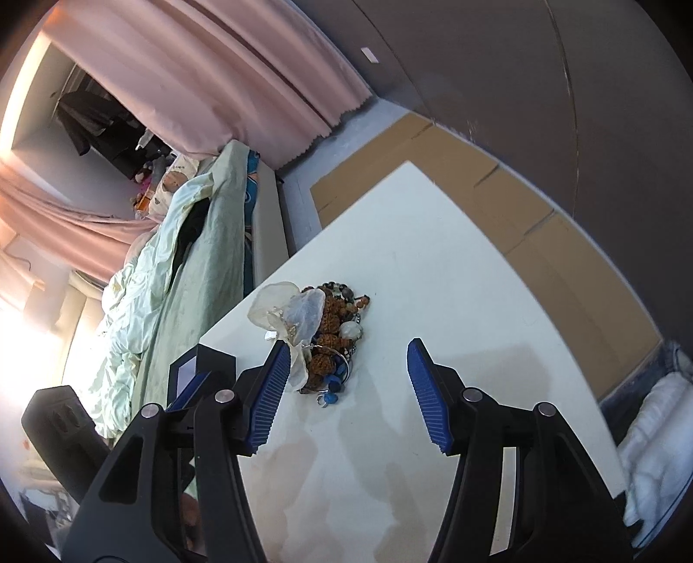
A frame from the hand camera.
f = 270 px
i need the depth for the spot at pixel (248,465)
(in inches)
That's 9 in.
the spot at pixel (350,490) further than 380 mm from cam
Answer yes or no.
No.
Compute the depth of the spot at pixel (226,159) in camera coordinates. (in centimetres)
Approximately 113 cm.
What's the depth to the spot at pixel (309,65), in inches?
About 45 in from the camera.
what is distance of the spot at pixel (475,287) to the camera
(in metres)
Maybe 0.18 m.
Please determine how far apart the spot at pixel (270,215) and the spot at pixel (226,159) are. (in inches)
I'd say 16 in.
